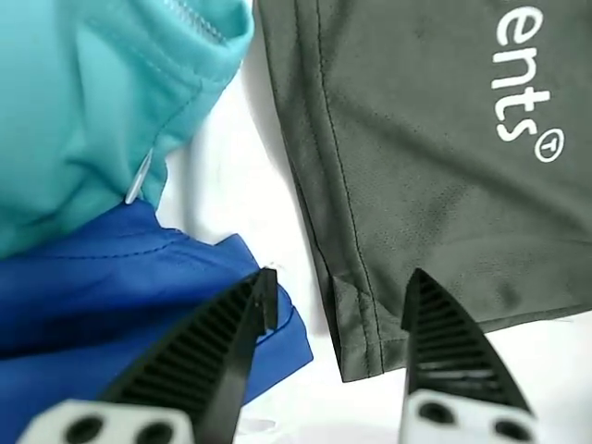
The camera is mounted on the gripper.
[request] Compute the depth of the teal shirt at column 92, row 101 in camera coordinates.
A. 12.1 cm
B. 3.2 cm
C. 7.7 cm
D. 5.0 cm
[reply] A.
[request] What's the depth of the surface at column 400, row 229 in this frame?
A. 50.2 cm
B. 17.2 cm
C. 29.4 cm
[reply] B.
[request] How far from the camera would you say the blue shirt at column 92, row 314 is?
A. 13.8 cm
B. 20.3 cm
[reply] A.
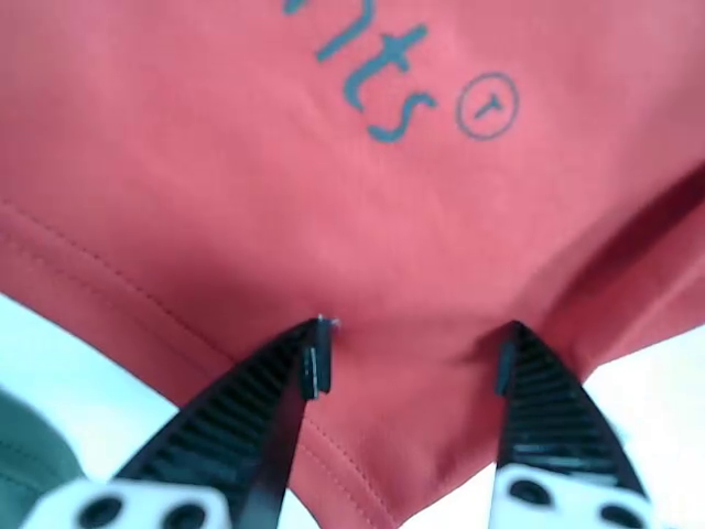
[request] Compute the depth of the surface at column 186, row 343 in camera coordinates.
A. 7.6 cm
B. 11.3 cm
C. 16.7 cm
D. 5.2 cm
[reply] B.
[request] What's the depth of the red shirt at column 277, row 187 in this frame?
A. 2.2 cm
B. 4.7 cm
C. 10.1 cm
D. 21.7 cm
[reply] C.
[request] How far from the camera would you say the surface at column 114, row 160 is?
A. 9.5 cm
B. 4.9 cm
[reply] A.
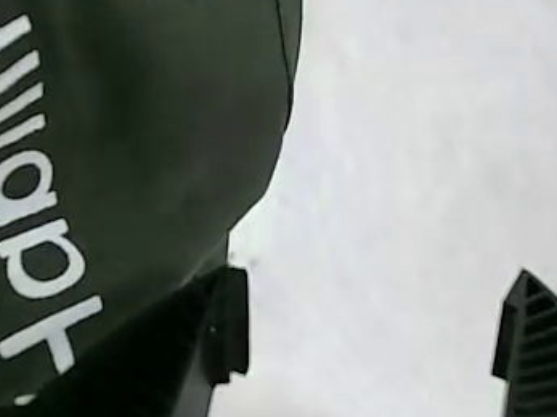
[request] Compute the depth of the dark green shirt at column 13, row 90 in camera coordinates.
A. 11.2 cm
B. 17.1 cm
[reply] A.
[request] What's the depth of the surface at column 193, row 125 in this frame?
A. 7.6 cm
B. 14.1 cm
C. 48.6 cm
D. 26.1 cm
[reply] B.
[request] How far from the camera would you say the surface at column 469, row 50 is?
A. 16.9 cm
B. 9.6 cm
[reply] A.
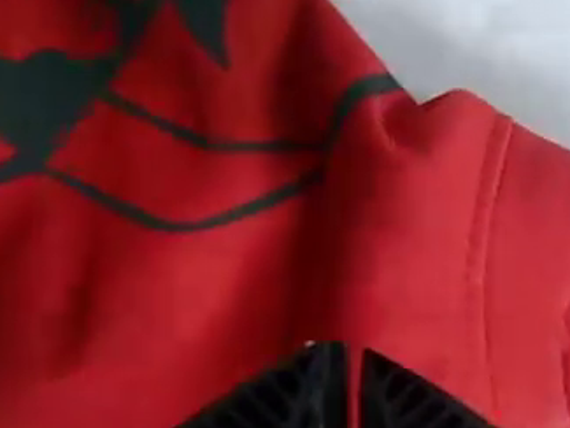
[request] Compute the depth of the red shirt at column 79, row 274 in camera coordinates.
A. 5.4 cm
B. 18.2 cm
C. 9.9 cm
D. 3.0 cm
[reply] B.
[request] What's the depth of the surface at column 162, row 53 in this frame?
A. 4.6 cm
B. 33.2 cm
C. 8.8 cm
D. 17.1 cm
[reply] D.
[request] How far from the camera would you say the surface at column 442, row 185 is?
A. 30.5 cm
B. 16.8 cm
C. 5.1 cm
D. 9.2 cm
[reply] B.
